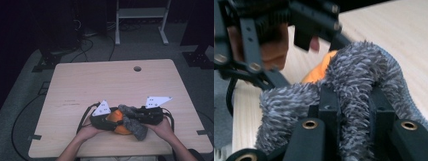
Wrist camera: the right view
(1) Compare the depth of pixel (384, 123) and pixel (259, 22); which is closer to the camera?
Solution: Pixel (384, 123).
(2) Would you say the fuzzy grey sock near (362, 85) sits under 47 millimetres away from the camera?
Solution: No.
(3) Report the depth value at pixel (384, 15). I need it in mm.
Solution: Around 500 millimetres.
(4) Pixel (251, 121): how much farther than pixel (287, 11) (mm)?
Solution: Around 107 millimetres.
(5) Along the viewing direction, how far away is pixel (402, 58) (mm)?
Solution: Around 345 millimetres.
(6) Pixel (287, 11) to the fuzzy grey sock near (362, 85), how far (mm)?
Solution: Around 117 millimetres.
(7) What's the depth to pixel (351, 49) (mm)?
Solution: Around 92 millimetres.
